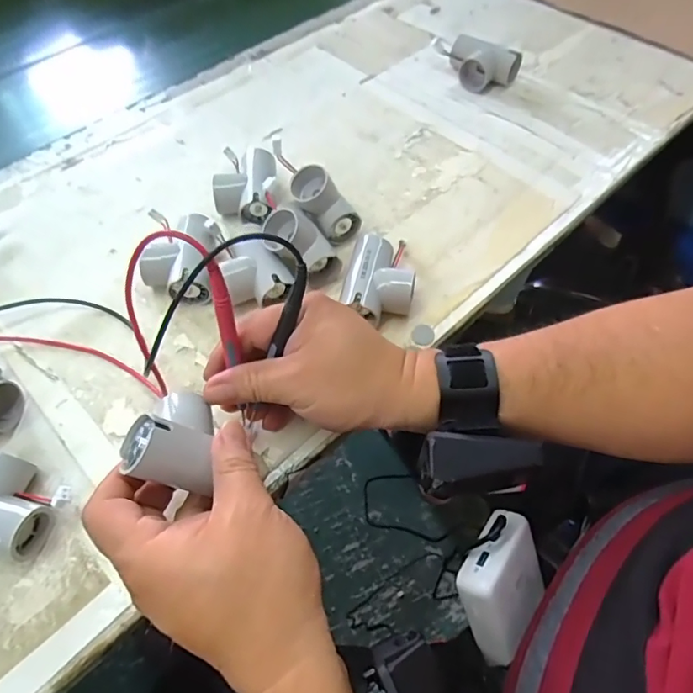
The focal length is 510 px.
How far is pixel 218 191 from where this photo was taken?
45.1 cm

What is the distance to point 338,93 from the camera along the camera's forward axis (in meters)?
0.58

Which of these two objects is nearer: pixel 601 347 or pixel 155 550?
pixel 155 550

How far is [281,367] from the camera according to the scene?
0.994ft

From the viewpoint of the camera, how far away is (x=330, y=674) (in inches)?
9.09

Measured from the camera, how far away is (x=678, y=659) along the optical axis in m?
0.21

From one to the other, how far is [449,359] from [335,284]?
0.509 ft

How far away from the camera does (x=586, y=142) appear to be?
52.2 cm

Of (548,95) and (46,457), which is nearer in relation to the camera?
(46,457)

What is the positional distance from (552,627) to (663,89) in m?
0.58

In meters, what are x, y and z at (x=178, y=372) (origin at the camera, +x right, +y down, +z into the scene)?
(-0.128, 0.020, 0.390)

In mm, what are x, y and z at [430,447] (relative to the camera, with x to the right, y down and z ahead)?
(48, 58, 291)

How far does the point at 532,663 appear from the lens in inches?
11.24

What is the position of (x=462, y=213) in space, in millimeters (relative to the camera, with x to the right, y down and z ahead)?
(107, -124, 472)

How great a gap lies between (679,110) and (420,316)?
1.326 feet

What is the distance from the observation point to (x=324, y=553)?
3.361 ft

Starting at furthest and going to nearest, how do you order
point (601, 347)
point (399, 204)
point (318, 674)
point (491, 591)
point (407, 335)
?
1. point (399, 204)
2. point (407, 335)
3. point (491, 591)
4. point (601, 347)
5. point (318, 674)

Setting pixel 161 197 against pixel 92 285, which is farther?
pixel 161 197

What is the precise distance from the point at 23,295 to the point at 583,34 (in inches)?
27.23

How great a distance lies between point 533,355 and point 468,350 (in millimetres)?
39

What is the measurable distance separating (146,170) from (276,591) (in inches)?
17.08

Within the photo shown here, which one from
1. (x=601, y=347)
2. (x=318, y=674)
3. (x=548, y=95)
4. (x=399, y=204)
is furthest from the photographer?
(x=548, y=95)

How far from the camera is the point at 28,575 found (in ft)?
1.03
